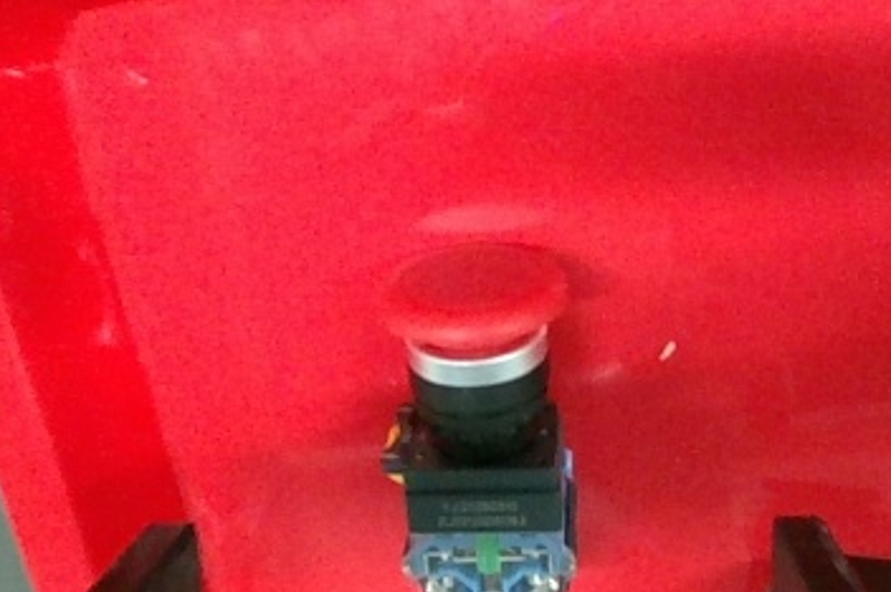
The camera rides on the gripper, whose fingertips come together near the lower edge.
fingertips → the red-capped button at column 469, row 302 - 2.1 inches
